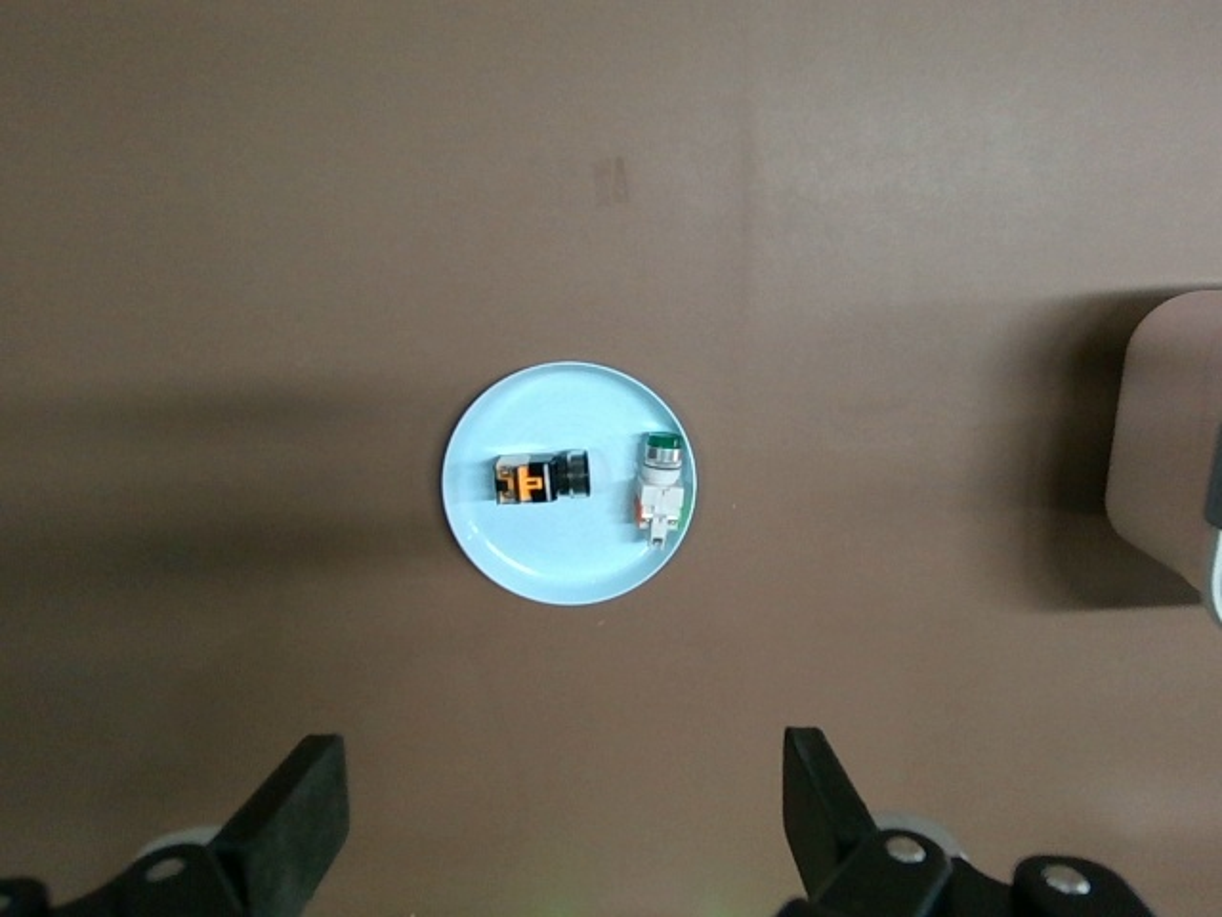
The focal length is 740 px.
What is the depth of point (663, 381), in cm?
54.4
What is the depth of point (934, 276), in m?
0.533
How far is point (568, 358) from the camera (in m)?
0.537
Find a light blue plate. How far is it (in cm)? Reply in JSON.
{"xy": [575, 549], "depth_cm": 57.1}
